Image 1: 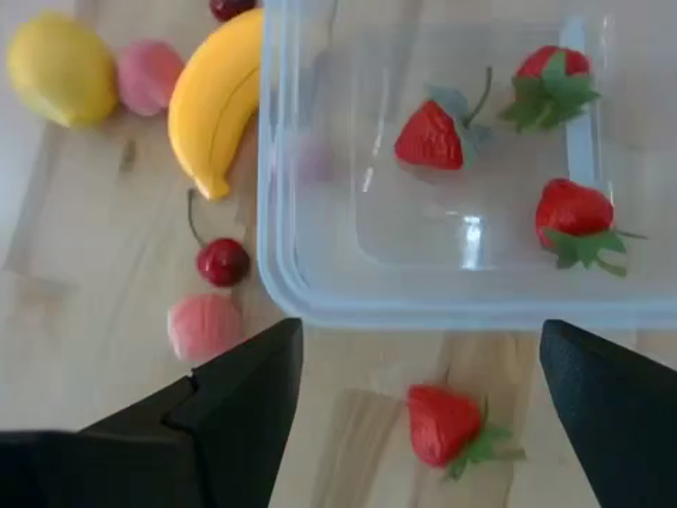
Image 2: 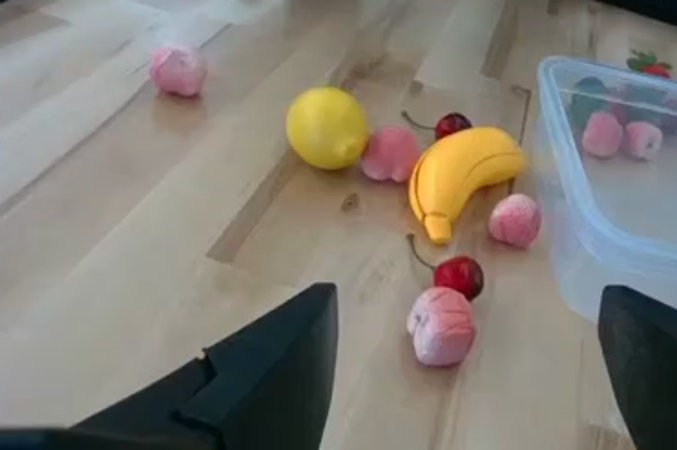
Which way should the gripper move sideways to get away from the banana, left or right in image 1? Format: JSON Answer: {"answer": "right"}
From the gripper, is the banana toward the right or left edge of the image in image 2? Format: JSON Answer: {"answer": "right"}
